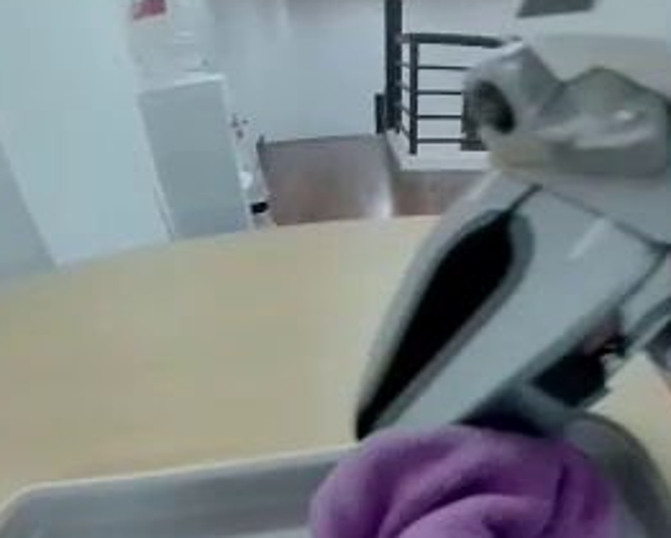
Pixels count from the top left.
<question>Is the gap between the camera and the cloth at column 472, row 508 smaller than 0.05 meters?</question>
<answer>no</answer>
<question>Between the spot at column 185, row 447 and the spot at column 303, row 308, how much farther out is the latter?</question>
<answer>0.08 meters</answer>
<question>Tell me the distance between the camera and the spot at column 528, row 344.</question>
<answer>0.08 meters</answer>
<question>Checking: how far is the spot at column 421, row 193 from my camera right now?</question>
<answer>2.66 meters</answer>
<question>What's the depth of the spot at column 359, row 90 in this frame?</question>
<answer>4.17 meters</answer>
<question>What's the depth of the spot at column 318, row 126 in this frame?</question>
<answer>4.30 meters</answer>
<question>What distance is the spot at column 326, row 83 from the camera at?</question>
<answer>4.12 meters</answer>
